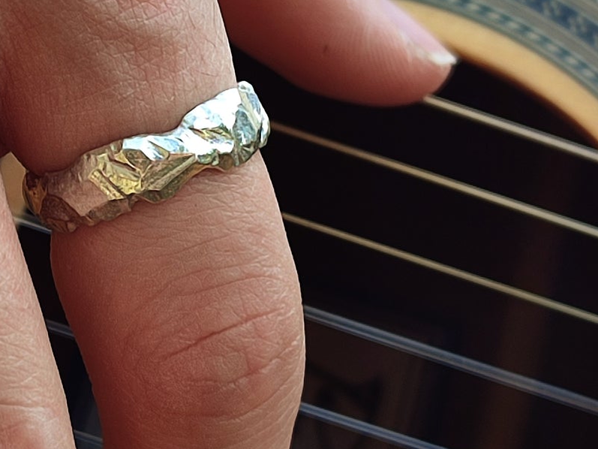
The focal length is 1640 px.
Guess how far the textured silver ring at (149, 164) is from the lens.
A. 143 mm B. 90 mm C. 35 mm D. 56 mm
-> A
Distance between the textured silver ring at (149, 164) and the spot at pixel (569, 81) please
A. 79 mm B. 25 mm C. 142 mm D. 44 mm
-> A
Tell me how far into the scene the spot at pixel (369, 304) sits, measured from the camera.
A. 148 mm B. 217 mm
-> B
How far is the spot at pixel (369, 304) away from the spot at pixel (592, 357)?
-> 30 mm
